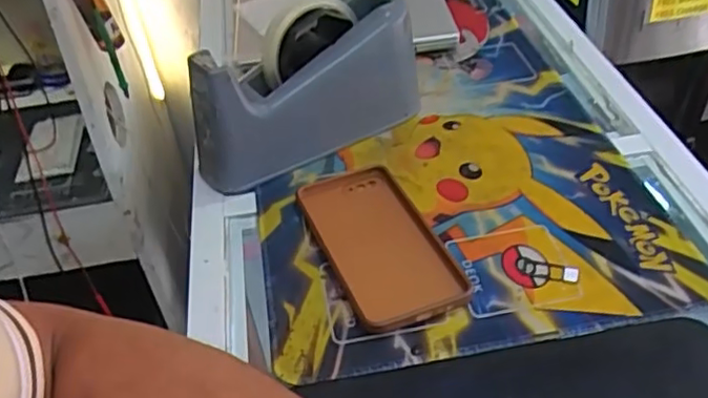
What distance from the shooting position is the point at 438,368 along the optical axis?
15.45 inches

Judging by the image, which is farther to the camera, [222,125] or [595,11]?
[595,11]

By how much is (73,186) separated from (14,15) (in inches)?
12.42

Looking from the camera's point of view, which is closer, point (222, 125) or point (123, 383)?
point (123, 383)

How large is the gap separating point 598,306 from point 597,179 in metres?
0.129

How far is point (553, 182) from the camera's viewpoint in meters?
0.519

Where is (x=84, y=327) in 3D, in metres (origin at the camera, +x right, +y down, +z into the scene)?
(-0.141, 0.068, 0.349)

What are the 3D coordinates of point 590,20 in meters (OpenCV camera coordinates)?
(0.397, -0.297, 1.116)

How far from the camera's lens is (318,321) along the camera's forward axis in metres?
0.427

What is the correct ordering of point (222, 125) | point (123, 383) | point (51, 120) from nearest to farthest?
point (123, 383) < point (222, 125) < point (51, 120)

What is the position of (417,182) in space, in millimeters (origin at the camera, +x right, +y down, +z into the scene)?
(51, -13, 530)

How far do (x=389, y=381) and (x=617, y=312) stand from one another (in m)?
0.155

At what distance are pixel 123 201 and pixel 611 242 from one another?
0.739 m

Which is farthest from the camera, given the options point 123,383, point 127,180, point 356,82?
point 127,180

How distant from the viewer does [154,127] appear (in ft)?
4.028

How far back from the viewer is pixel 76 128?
1086 mm

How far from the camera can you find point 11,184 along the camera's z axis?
1.004m

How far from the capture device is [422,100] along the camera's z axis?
0.619m

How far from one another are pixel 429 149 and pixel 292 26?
5.82 inches

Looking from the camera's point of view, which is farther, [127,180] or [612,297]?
[127,180]

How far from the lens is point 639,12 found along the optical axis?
109.8 cm

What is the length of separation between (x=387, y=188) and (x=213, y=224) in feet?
0.451

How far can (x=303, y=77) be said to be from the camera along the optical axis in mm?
530
